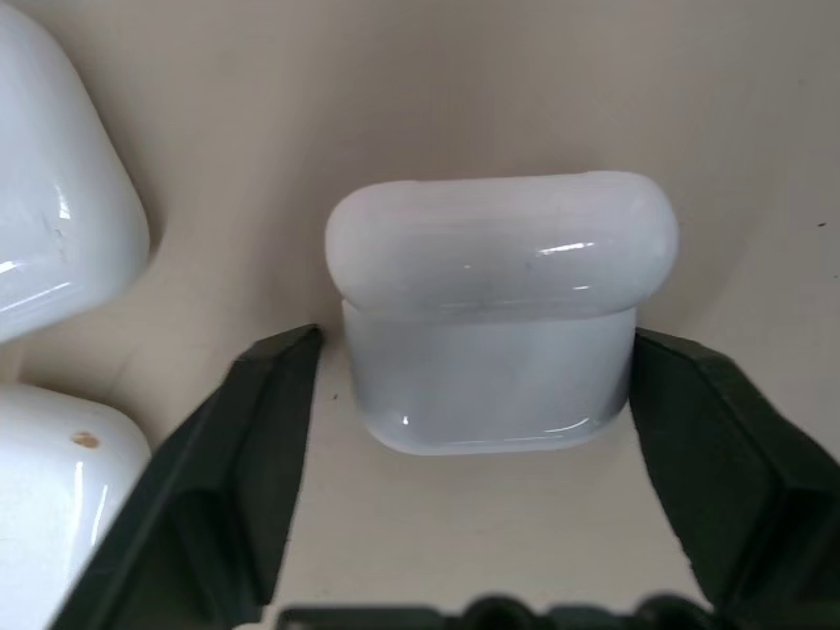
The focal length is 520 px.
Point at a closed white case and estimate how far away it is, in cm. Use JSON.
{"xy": [500, 315], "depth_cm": 7.7}
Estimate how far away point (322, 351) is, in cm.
9.7
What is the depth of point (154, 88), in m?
0.084
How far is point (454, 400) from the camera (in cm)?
8.5
